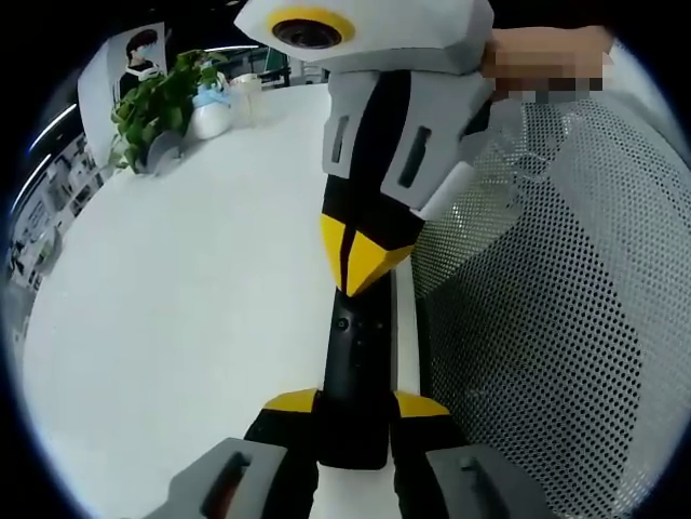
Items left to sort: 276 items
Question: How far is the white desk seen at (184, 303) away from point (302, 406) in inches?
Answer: 5.8

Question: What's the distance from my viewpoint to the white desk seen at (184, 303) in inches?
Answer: 6.2

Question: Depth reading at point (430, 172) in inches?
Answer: 3.2

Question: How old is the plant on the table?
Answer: The age of the plant cannot be determined from the photo.

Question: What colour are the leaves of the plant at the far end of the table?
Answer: The leaves of the plant are green.

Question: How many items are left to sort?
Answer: 276 items.

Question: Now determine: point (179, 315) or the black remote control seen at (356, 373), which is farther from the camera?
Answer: point (179, 315)

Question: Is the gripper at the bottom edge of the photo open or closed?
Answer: Closed around an object.

